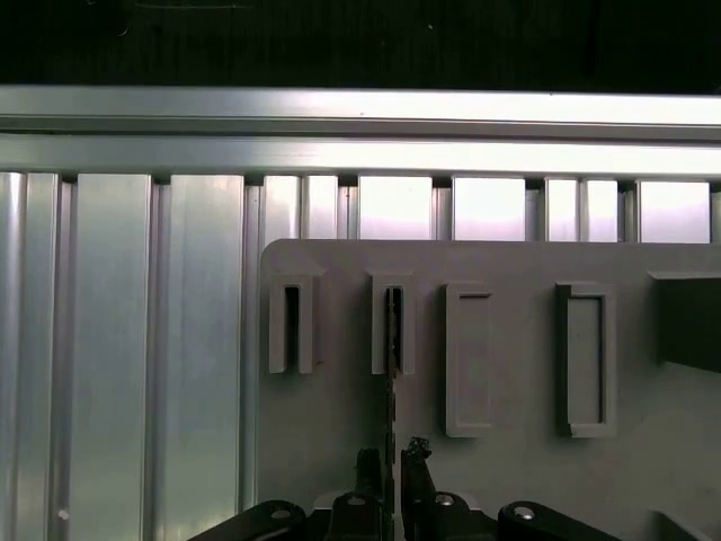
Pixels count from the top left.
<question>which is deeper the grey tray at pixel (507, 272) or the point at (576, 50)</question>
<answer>point at (576, 50)</answer>
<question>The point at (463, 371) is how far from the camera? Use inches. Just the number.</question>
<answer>6.7</answer>
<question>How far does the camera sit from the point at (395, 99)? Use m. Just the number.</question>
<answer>0.188</answer>
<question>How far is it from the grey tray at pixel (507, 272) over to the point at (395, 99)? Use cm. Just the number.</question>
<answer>8.6</answer>
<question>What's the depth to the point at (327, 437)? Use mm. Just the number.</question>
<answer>180</answer>
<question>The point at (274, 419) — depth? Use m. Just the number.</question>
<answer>0.180</answer>
